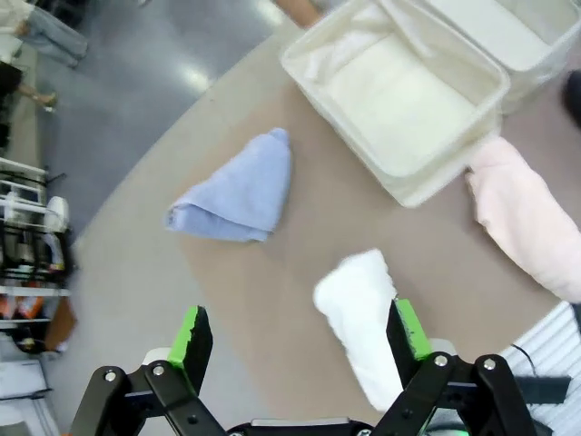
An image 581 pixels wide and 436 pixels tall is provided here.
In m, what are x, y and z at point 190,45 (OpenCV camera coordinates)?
(-0.687, -1.219, 1.983)

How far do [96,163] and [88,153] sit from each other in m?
0.202

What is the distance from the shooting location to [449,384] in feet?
0.280

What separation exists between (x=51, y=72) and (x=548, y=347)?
493.3 cm

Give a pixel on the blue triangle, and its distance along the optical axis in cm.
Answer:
[238,191], 48.8 cm

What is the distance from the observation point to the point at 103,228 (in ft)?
6.851

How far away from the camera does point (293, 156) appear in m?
0.568

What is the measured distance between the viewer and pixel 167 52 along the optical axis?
2.078 m

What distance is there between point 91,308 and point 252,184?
2234 millimetres

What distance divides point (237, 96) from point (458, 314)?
1.637 metres

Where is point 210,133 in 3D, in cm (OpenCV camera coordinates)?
(-44.5, -49.5, 176.9)

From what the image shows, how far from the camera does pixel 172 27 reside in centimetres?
211.5

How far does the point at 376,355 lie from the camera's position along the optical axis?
409 mm

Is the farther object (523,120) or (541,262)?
(523,120)

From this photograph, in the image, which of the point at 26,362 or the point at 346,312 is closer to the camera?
the point at 346,312

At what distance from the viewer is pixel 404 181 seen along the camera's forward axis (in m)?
0.392

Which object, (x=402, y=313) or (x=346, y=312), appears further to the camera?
(x=346, y=312)

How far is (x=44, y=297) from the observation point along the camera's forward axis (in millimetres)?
2390

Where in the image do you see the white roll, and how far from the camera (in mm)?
(363, 318), 424 mm
